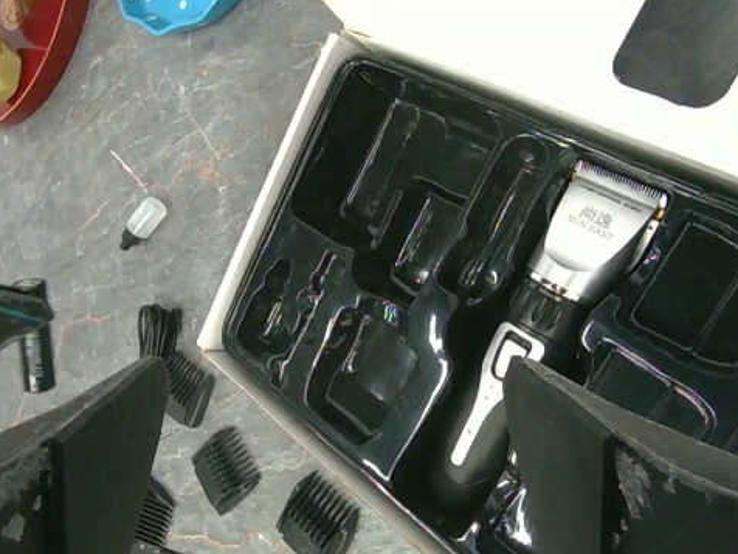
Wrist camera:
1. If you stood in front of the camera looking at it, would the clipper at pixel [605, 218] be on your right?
No
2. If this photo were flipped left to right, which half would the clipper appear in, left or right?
Left
